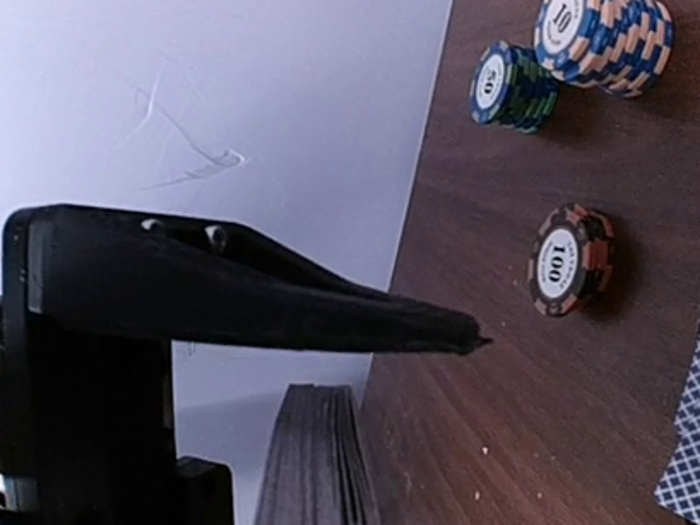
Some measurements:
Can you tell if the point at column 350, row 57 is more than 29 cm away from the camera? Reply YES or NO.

YES.

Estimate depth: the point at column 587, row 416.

About 19.0 cm.

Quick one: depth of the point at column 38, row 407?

About 10.0 cm.

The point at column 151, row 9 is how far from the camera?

About 42.1 cm.

